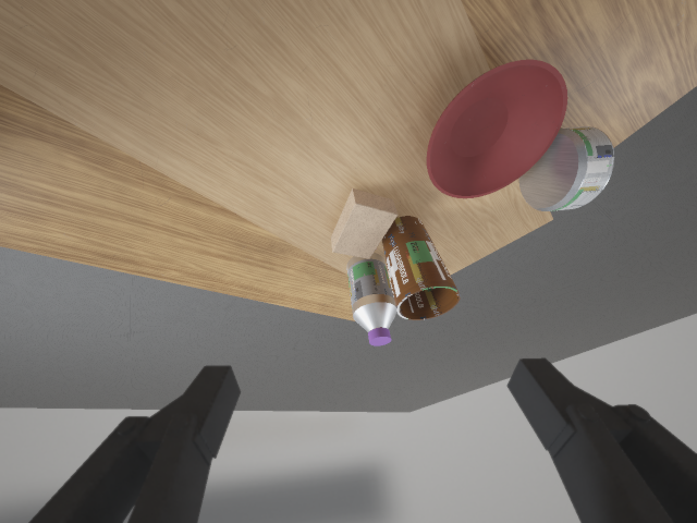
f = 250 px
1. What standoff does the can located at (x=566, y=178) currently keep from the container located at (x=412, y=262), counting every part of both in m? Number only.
0.12
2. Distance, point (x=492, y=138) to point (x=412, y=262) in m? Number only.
0.16
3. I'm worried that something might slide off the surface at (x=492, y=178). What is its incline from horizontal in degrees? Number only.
48
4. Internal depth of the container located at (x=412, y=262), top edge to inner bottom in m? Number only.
0.12
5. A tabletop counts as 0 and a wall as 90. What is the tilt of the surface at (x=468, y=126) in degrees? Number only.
0
